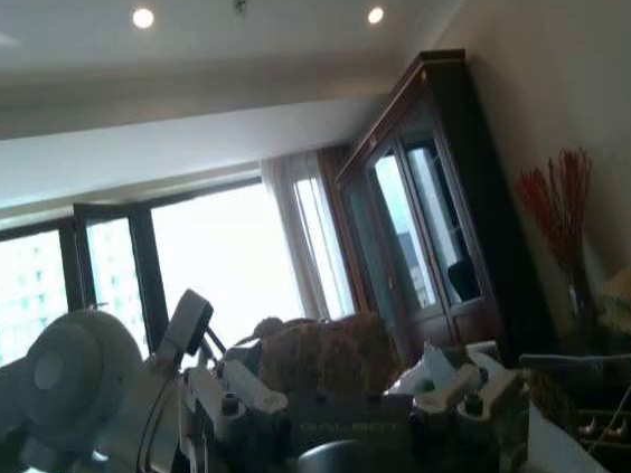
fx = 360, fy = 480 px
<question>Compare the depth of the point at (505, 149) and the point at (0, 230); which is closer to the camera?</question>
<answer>the point at (505, 149)</answer>
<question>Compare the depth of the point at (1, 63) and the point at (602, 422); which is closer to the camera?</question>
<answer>the point at (602, 422)</answer>
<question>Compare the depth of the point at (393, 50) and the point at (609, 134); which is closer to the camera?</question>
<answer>the point at (609, 134)</answer>
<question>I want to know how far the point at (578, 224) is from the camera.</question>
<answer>1.94m</answer>
